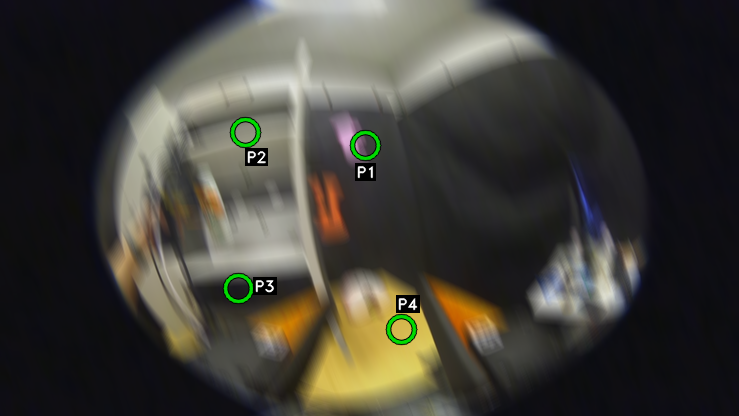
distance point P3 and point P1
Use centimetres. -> 112.4 centimetres.
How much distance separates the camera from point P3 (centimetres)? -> 67.1 centimetres.
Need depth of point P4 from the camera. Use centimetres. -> 62.8 centimetres.
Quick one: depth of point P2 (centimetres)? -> 42.1 centimetres.
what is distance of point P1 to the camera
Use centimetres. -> 101.8 centimetres.
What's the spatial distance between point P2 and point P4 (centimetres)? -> 99.9 centimetres.
